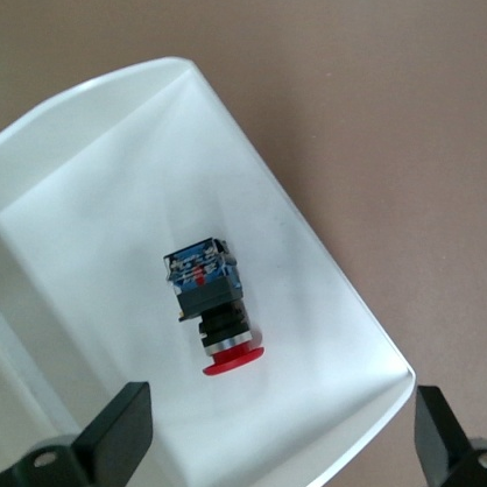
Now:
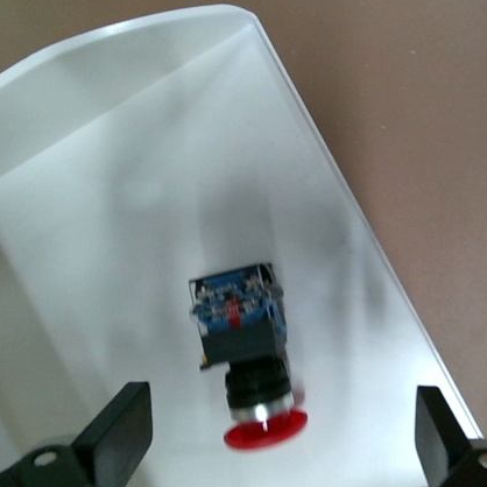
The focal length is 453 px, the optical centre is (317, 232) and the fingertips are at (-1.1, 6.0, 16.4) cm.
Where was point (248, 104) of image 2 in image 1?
[194, 128]
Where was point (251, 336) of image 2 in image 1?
[213, 290]
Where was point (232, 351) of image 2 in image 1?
[201, 303]
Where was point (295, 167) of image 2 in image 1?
[235, 168]
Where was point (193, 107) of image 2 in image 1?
[151, 137]
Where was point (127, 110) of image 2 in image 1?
[99, 146]
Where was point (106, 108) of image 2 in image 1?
[83, 147]
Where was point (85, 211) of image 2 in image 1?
[78, 222]
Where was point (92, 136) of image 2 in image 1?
[75, 168]
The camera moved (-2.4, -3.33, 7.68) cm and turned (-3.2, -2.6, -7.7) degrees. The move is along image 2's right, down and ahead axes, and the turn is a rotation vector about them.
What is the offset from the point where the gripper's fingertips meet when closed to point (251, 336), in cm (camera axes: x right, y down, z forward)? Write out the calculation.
In image 1: (213, 290)
Lens distortion: small
Without the rotation = (213, 290) rotated by (3.2, 2.6, 7.7) degrees = (230, 251)
Shift in y = 251 - 336 = -85 px
Pixels from centre = 251 - 232 = 19 px
Depth = (focal length * move down - pixels from centre * move ahead) / shift = (453 * (-3.33) - 19 * 7.68) / (-85) = (-1508.49 - 145.92) / (-85) = -1654.41 / (-85) = 19.5 cm
Right of the camera = (x - centre x) * depth / focal length = (251 - 317) * 19.5 / 453 = -2.8 cm
Down from the camera = (y - centre y) * depth / focal length = (336 - 232) * 19.5 / 453 = 4.5 cm
Offset = (right, down, depth) - fingertips = (-2.8, 4.5, 19.5) - (-1.1, 6.0, 16.4) = (-1.7, -1.5, 3.1) cm
Between the fingers? no
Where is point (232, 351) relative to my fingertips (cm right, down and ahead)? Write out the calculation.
In image 1: (201, 303)
Lens distortion: small
Without the rotation = (201, 303) rotated by (3.2, 2.6, 7.7) degrees = (217, 262)
Shift in y = 262 - 351 = -89 px
Pixels from centre = 262 - 232 = 30 px
Depth = (focal length * move down - pixels from centre * move ahead) / shift = (453 * (-3.33) - 30 * 7.68) / (-89) = (-1508.49 - 230.4) / (-89) = -1738.89 / (-89) = 19.5 cm
Right of the camera = (x - centre x) * depth / focal length = (232 - 317) * 19.5 / 453 = -3.7 cm
Down from the camera = (y - centre y) * depth / focal length = (351 - 232) * 19.5 / 453 = 5.1 cm
Offset = (right, down, depth) - fingertips = (-3.7, 5.1, 19.5) - (-1.1, 6.0, 16.4) = (-2.6, -0.9, 3.1) cm
Between the fingers? no
